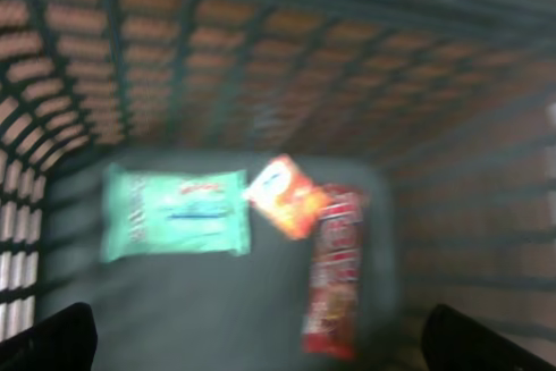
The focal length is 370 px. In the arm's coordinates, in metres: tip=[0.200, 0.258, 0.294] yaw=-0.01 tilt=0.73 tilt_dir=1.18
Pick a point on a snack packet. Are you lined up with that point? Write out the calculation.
Snack packet: pixel (338, 239)
Going straight down, the gripper lands at: (163, 285)
Gap right in the image: about 0.176 m
Gap up in the image: about 0.048 m
Image right, in the arm's axes = (cos(yaw), sin(yaw)) = (cos(-0.01), sin(-0.01)) = (1.000, -0.010)
Image up, in the arm's axes = (-sin(yaw), cos(yaw)) = (0.010, 1.000)
Move = gap right * image right + gap up * image up = 0.176 * (1.000, -0.010) + 0.048 * (0.010, 1.000) = (0.176, 0.046) m
New position = tip + move = (0.200, 0.258) + (0.176, 0.046) = (0.376, 0.304) m
Length of the move = sqrt(0.176^2 + 0.046^2) = 0.182 m
Lined up (within 0.02 m)? 0.182 >= 0.02, so no
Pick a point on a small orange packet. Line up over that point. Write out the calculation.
Small orange packet: pixel (283, 193)
Going straight down, the gripper lands at: (163, 285)
Gap right in the image: about 0.109 m
Gap up in the image: about 0.092 m
Image right, in the arm's axes = (cos(yaw), sin(yaw)) = (cos(-0.01), sin(-0.01)) = (1.000, -0.010)
Image up, in the arm's axes = (-sin(yaw), cos(yaw)) = (0.010, 1.000)
Move = gap right * image right + gap up * image up = 0.109 * (1.000, -0.010) + 0.092 * (0.010, 1.000) = (0.110, 0.091) m
New position = tip + move = (0.200, 0.258) + (0.110, 0.091) = (0.310, 0.349) m
Length of the move = sqrt(0.110^2 + 0.091^2) = 0.143 m
Lined up to begin with (within 0.02 m)? 0.143 >= 0.02, so no
